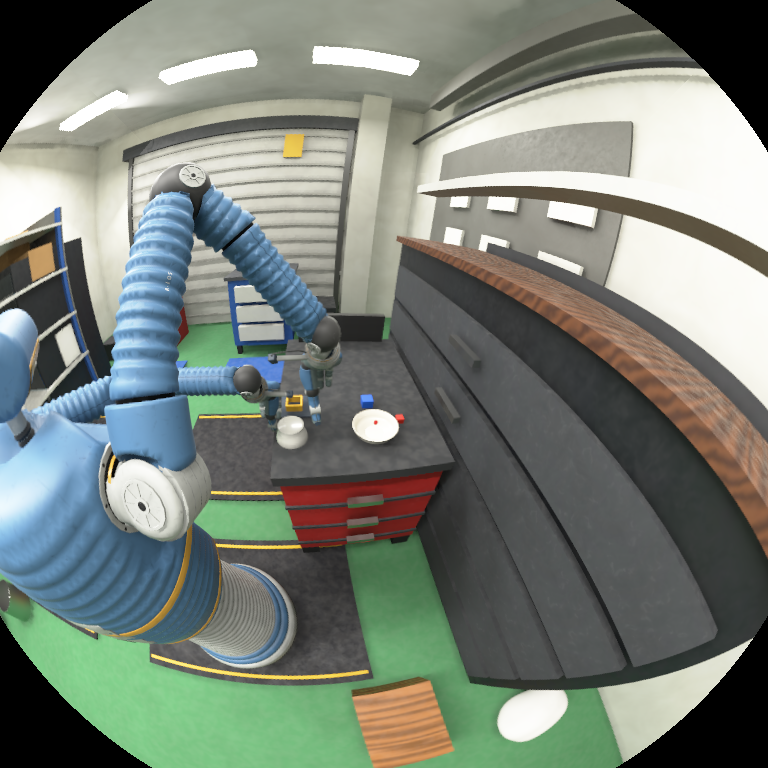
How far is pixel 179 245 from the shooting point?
25.4 cm

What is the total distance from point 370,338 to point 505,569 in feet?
4.808

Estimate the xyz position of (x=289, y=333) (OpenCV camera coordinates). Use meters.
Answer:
(-1.134, -0.606, 3.075)

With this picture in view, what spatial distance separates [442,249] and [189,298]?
13.042 feet

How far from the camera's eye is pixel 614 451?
41.5cm

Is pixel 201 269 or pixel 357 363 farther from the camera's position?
pixel 201 269

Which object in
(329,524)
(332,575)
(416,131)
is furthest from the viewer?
(416,131)

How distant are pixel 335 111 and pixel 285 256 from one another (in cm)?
237.0

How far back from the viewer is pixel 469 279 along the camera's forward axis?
962 mm

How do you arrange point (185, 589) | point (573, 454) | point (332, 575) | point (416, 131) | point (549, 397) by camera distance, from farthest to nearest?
point (416, 131) → point (332, 575) → point (549, 397) → point (573, 454) → point (185, 589)

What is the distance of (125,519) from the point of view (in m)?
0.202

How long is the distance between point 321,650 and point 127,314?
1.571m

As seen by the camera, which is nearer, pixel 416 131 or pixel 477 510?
pixel 477 510

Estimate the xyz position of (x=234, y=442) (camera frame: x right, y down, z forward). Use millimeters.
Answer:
(-1212, 474, 1928)

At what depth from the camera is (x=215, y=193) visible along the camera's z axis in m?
0.291

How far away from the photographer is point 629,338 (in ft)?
1.580

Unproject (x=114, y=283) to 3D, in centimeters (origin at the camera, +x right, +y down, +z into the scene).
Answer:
(-469.9, -175.2, 278.7)

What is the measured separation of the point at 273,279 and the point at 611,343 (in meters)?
0.650

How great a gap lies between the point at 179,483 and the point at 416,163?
14.812 feet

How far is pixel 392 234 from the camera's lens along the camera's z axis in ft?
12.242

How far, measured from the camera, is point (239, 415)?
2.184 m

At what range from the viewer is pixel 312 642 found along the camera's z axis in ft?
2.934
